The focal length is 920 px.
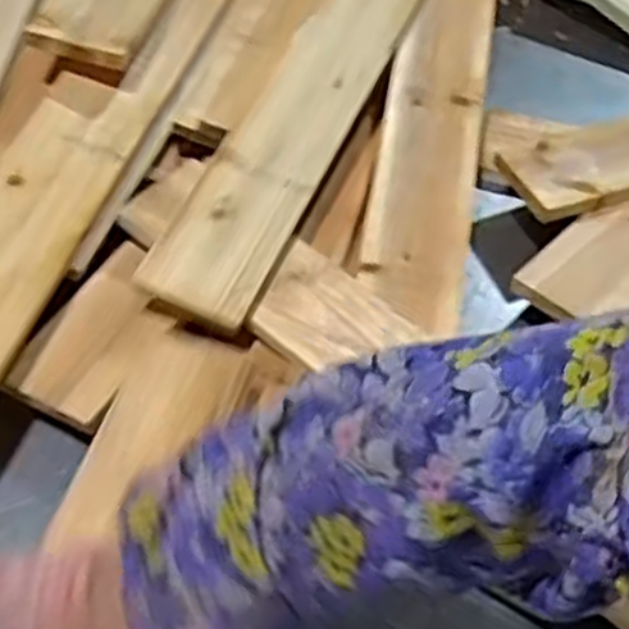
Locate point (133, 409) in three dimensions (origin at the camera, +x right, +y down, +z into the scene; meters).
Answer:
(-0.114, 0.060, 0.582)

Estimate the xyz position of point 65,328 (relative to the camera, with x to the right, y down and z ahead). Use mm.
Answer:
(-174, 10, 645)

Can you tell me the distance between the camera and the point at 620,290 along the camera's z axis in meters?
0.66

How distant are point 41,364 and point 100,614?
0.749 feet

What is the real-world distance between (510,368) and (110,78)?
0.49 meters

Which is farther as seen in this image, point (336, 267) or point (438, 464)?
point (336, 267)

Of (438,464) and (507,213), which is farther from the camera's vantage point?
(507,213)

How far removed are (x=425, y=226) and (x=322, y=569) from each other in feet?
1.23

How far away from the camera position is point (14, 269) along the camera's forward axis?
61.1 cm

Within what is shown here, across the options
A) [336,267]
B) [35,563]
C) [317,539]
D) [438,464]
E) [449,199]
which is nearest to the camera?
[438,464]

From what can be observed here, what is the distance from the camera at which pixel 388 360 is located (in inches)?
15.79

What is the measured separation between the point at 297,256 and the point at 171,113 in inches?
6.86

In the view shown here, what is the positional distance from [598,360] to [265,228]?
1.261ft

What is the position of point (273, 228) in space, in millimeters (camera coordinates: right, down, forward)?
(-29, -60, 647)

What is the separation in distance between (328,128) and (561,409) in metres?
0.45

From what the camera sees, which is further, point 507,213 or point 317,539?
point 507,213

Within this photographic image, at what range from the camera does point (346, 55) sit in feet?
2.46

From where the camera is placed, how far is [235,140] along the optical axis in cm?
68.8

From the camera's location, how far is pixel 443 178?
0.74m

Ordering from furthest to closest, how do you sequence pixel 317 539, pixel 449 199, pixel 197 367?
pixel 449 199
pixel 197 367
pixel 317 539

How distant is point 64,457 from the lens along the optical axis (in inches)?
23.70

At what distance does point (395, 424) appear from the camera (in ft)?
1.15

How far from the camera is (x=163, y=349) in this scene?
60.6 centimetres
